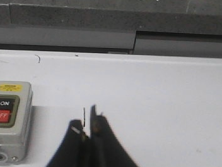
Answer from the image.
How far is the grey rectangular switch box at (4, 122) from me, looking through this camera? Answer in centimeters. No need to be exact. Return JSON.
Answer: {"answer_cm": 35}
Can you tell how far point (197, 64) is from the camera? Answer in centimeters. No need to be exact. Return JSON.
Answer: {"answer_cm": 59}
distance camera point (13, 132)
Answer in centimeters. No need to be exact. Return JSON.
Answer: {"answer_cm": 35}
